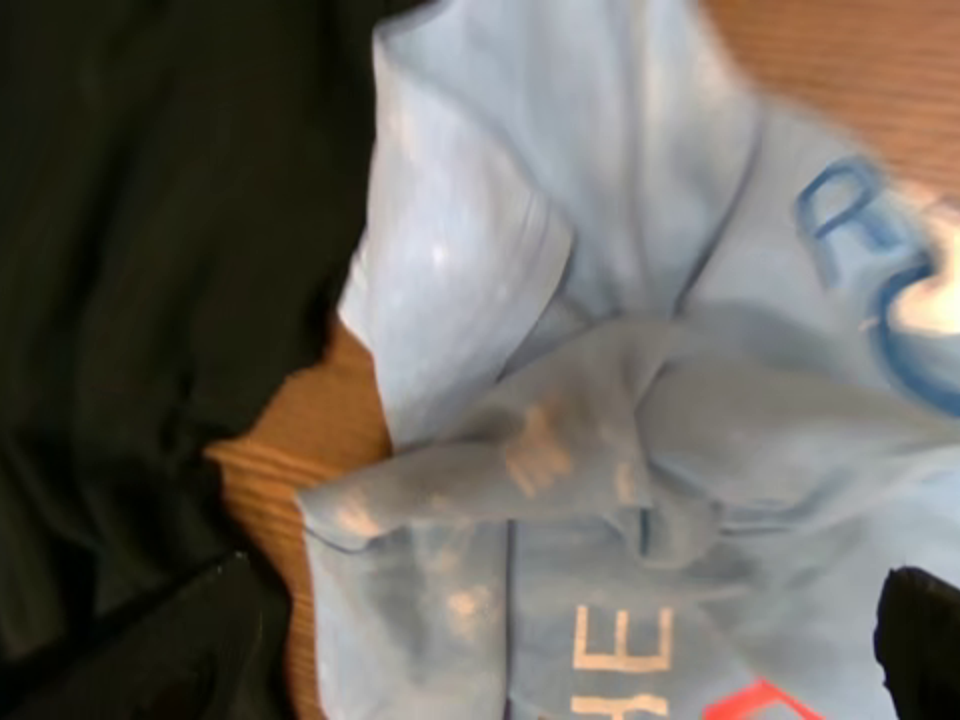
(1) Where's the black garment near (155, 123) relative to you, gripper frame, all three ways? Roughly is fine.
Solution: left: 138 mm, then up: 49 mm, then forward: 155 mm
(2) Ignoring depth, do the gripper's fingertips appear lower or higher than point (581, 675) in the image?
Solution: higher
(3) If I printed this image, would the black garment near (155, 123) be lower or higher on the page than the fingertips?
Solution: higher
